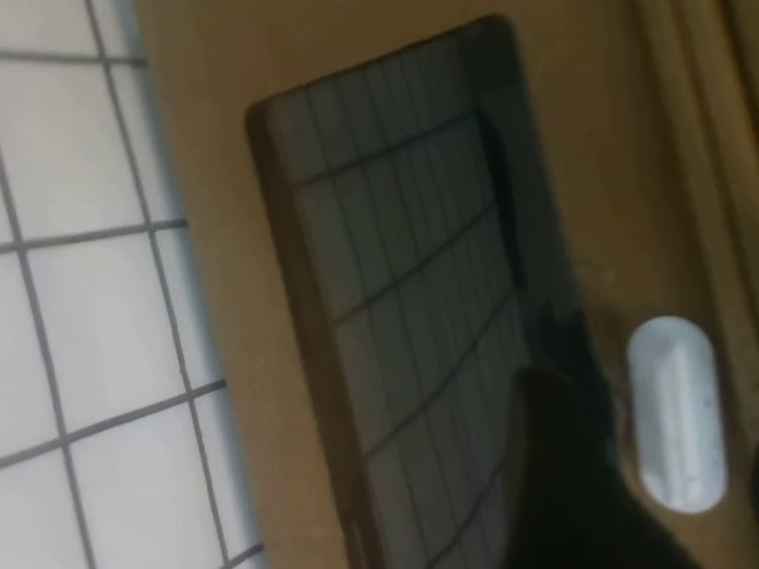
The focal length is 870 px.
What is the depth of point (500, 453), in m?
0.217
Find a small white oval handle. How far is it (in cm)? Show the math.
Location: (674, 406)
Edges: (667, 315), (687, 513)
Size in the image = √((687 - 667)² + (513 - 315)²) = 199 px
Real size ≈ 3.9 cm
Depth = focal length · real size / size in the image = 870 · 3.9 / 199 = 17.1 cm
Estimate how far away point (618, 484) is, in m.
0.085
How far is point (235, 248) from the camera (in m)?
0.230
